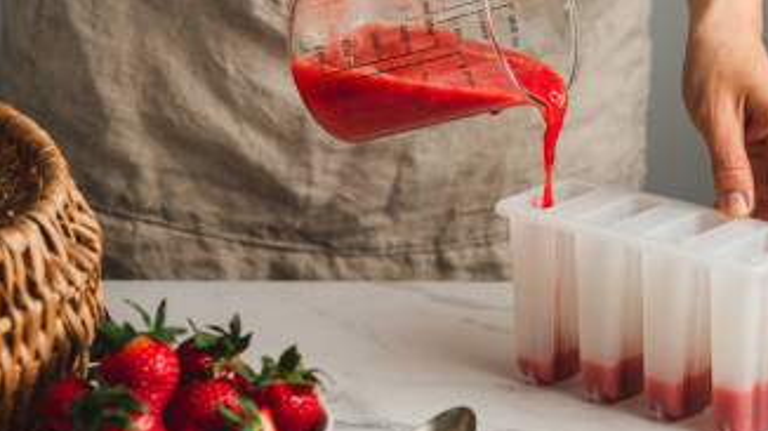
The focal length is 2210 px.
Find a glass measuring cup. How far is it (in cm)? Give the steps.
Position in the image: (437, 36)
Endpoints: (290, 62), (576, 12)
Size in the image = sqrt((576 - 290)^2 + (62 - 12)^2) = 290 px
True size: about 15.1 cm
Depth = focal length * true size / size in the image = 2210 * 15.1 / 290 = 115.1 cm
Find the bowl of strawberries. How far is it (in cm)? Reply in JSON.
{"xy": [192, 418], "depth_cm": 104.1}
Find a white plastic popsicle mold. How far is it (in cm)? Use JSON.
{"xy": [658, 302], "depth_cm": 116.4}
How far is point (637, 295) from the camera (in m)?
1.197
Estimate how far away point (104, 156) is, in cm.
149.1
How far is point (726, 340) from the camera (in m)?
1.146
